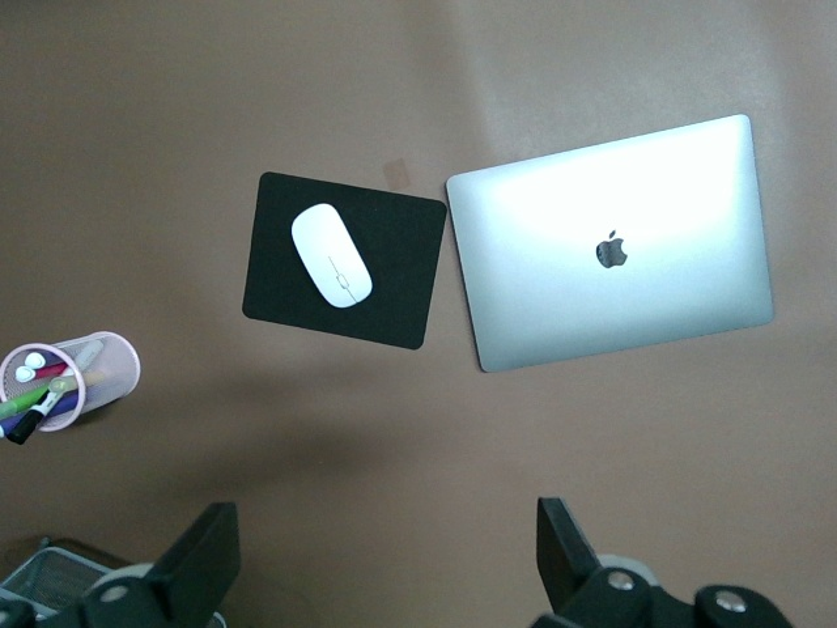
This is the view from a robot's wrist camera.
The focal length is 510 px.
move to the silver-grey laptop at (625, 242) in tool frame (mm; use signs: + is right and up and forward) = [217, 109, 362]
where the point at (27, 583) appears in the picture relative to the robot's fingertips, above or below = below
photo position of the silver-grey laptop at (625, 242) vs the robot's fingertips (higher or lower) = higher
